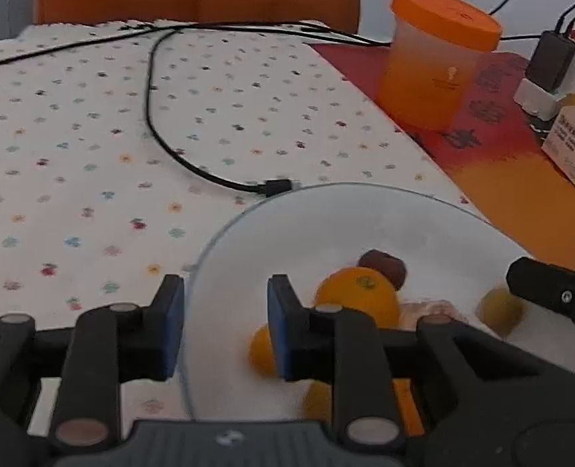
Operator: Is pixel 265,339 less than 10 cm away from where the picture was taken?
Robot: no
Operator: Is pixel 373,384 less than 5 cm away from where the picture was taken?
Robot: no
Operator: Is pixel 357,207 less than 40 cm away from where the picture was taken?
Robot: yes
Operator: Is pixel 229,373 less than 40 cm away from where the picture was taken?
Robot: yes
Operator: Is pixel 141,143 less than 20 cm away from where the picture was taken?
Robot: no
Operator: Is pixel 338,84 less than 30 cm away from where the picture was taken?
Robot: no
